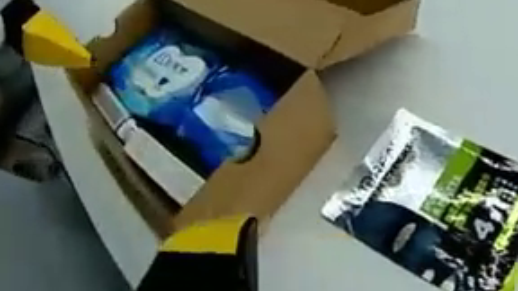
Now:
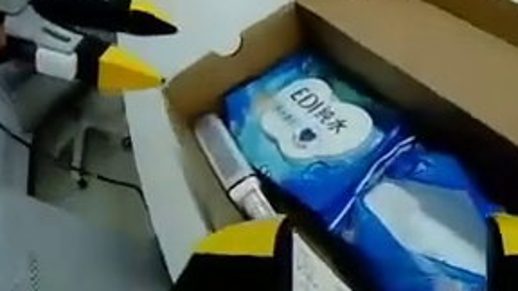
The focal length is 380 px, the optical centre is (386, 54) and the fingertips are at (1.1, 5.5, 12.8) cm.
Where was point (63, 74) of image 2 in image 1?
out of view
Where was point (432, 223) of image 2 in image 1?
[231, 114]
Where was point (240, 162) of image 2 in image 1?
[121, 110]
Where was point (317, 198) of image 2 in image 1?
[168, 118]
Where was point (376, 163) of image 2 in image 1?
[203, 87]
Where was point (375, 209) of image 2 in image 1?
[200, 114]
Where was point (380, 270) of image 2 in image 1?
[200, 148]
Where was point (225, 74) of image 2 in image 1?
[108, 52]
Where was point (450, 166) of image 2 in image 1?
[247, 77]
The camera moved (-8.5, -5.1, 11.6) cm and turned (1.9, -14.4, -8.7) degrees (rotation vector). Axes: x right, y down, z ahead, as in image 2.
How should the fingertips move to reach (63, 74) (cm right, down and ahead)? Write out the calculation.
Same point in image 1: out of view, so can't triangulate
Depth ≈ 16.0 cm
Right of the camera ≈ -18.6 cm
Down from the camera ≈ 1.2 cm
From the fingertips = (right, down, depth) - fingertips = (-18.6, 1.2, 16.0) - (1.1, 5.5, 12.8) = (-19.7, -4.3, 3.2) cm
If I closed now, would that point be between the fingertips? no
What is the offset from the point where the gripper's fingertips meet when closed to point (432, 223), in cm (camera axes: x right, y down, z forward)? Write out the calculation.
Same point in image 1: (231, 114)
Lens distortion: too large to triangulate
Depth ≈ 19.9 cm
Right of the camera ≈ 2.6 cm
Down from the camera ≈ 9.6 cm
From the fingertips = (right, down, depth) - fingertips = (2.6, 9.6, 19.9) - (1.1, 5.5, 12.8) = (1.5, 4.1, 7.1) cm
If I closed now, would that point be between the fingertips? no
